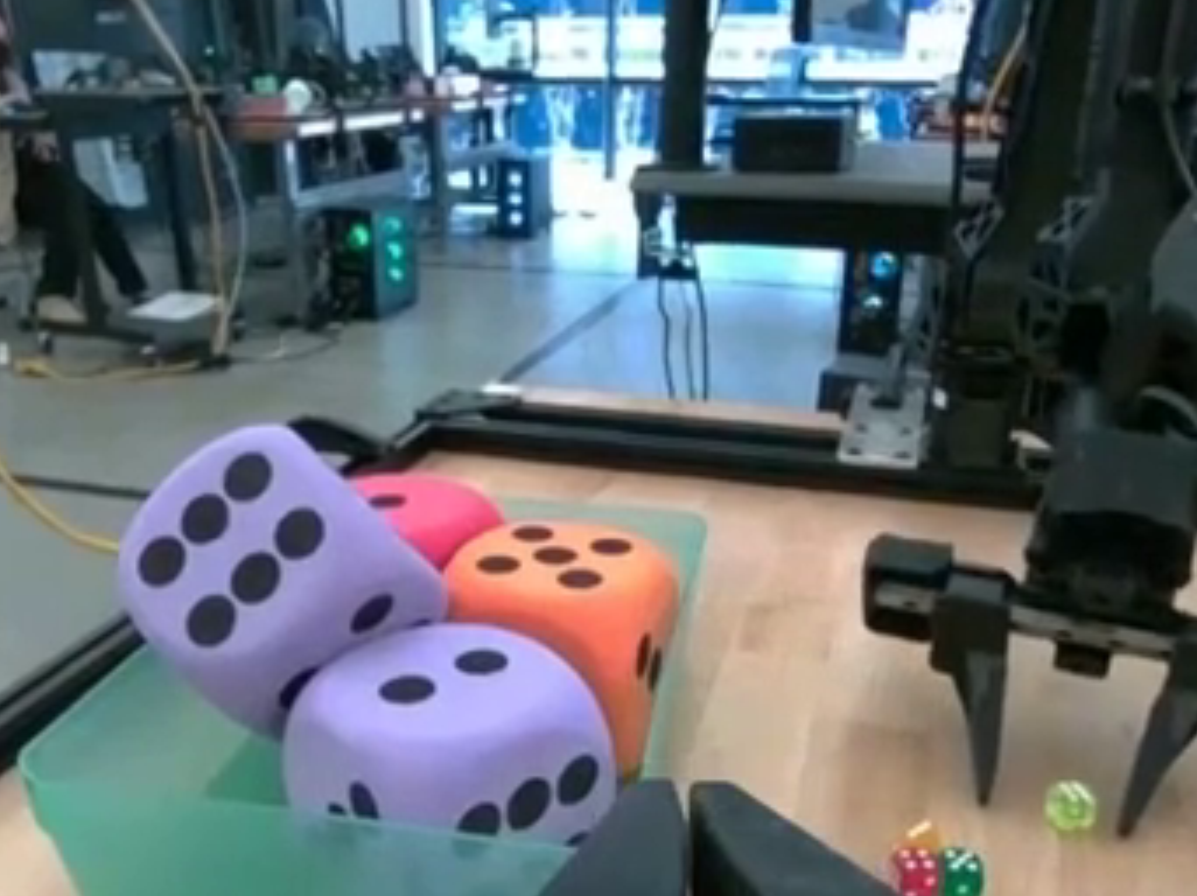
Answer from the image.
The purple die at pixel <267, 572> measures 77mm across.
